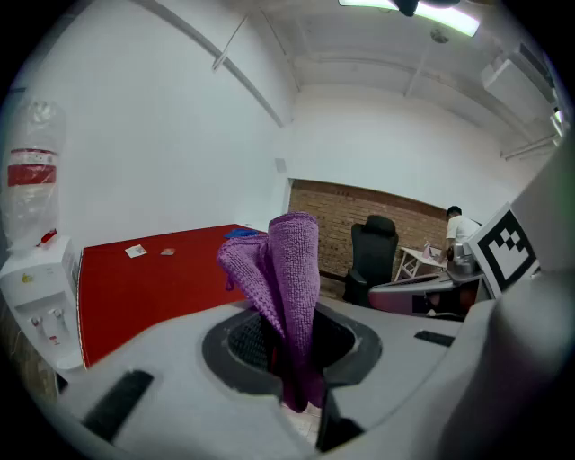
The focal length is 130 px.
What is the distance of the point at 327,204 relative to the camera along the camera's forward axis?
204.3 centimetres

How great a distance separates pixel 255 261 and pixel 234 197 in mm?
1320

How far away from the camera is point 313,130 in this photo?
1.820 metres

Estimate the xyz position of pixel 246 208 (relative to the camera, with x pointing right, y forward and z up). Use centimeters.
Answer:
(-47.3, 149.0, 22.3)

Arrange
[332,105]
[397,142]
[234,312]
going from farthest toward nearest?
[332,105] > [397,142] > [234,312]

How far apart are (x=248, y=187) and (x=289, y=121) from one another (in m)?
1.410

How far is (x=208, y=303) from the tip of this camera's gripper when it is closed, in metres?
0.355

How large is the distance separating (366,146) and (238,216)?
6.371ft

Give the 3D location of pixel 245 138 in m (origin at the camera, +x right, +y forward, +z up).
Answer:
(-0.429, 1.187, 0.905)

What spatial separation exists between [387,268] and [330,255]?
0.994 meters

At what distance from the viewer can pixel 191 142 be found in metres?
0.718

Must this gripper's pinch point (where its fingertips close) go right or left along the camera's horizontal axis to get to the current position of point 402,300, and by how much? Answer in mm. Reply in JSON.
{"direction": "right", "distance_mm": 112}

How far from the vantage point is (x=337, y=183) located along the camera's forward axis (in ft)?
5.922

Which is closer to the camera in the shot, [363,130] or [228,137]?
[228,137]

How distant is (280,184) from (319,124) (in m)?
1.146

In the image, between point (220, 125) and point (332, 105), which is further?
point (332, 105)

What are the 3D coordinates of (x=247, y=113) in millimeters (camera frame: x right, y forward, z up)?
(-408, 1085, 1150)

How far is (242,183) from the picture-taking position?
132.5 centimetres

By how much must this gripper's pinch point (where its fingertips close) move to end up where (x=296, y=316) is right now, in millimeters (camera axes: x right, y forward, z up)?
(-3, -34, -2)

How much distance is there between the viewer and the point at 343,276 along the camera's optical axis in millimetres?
2044

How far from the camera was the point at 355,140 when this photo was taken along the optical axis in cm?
163.3

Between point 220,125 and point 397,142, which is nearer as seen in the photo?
point 220,125

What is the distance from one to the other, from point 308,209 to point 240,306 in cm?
213.6

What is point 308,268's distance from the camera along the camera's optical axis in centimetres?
8.2

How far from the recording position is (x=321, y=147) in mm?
1807

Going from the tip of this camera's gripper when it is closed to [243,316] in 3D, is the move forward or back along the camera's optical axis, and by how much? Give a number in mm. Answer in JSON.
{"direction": "back", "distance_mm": 41}

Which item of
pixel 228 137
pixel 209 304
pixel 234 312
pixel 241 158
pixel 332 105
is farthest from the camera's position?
pixel 332 105
